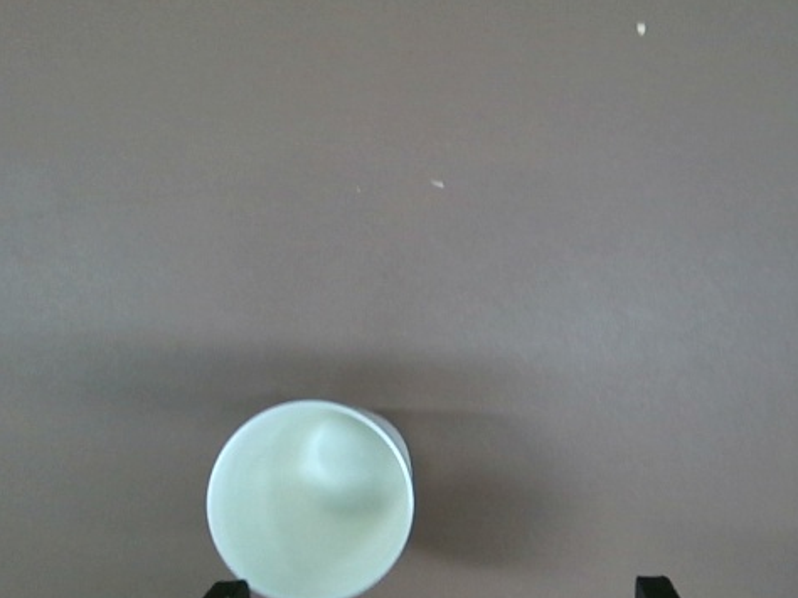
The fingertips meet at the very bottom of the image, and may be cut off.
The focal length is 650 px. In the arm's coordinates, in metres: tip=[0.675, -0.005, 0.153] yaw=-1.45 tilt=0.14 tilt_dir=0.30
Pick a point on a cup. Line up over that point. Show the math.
Cup: at (310, 489)
Spot straight below the gripper: (469, 479)
Error right in the picture ≈ -0.078 m
Error up in the picture ≈ -0.005 m
Picture right, in the arm's axes = (cos(yaw), sin(yaw)) = (cos(-1.45), sin(-1.45)) = (0.121, -0.993)
Picture up, in the arm's axes = (-sin(yaw), cos(yaw)) = (0.993, 0.121)
Move = error right · picture right + error up · picture up = -0.078 · (0.121, -0.993) + (-0.005) · (0.993, 0.121) = (-0.014, 0.077) m
New position = tip + move = (0.675, -0.005) + (-0.014, 0.077) = (0.661, 0.072) m
Distance to move = √((-0.014)² + 0.077²) = 0.078 m
Lined up already (within 0.02 m)? 0.078 ≥ 0.02, so no
